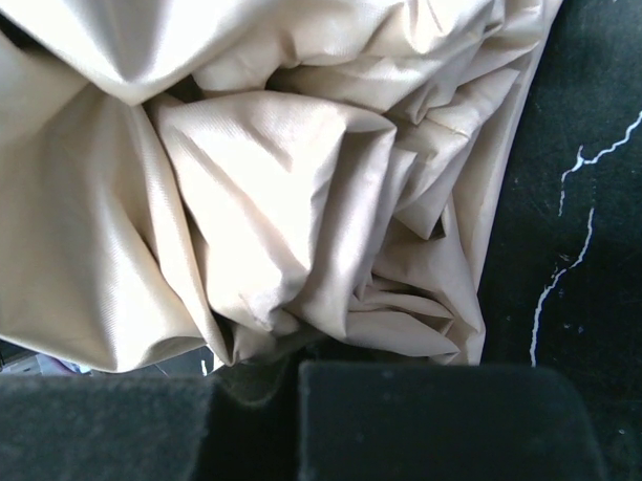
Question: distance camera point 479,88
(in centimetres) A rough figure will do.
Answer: 8 centimetres.

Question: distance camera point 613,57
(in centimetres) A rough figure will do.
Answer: 8 centimetres.

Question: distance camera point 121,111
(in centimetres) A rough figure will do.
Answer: 8 centimetres.

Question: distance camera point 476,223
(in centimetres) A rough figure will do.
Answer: 10 centimetres.

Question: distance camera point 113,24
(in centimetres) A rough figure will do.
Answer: 7 centimetres.

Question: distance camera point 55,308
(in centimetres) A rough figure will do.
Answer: 9 centimetres.

